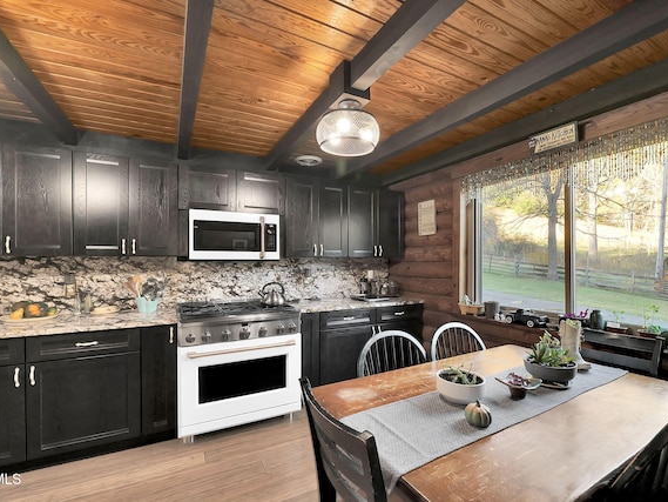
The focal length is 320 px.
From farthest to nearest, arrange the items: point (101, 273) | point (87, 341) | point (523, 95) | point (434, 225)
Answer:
point (434, 225) → point (101, 273) → point (87, 341) → point (523, 95)

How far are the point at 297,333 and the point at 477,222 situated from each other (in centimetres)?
203

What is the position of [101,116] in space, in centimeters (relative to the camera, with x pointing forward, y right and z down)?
(231, -166, -95)

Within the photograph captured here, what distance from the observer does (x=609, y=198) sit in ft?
7.21

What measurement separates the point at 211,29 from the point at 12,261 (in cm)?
250

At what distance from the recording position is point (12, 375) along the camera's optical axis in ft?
6.73

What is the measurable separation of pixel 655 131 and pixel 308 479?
2.89 meters

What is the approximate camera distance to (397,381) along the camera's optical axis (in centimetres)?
158

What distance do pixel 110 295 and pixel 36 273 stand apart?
21.3 inches

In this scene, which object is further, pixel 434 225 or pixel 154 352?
pixel 434 225

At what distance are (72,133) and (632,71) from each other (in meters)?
3.60

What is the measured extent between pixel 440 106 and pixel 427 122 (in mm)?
171

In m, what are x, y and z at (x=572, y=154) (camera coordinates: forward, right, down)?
(2.20, 1.62, -0.65)

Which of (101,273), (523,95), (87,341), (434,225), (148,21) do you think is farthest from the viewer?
(434,225)

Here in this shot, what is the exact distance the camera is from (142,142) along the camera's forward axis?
275cm

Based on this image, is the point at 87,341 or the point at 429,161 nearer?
the point at 87,341

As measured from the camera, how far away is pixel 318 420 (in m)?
0.93

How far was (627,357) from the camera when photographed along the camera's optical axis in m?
1.80

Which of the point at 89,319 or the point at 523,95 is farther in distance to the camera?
the point at 89,319

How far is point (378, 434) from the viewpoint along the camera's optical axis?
1.09m

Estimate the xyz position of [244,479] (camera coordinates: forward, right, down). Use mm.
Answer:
(2022, -558, 1423)

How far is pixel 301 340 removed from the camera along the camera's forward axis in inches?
115

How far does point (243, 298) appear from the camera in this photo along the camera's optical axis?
336cm
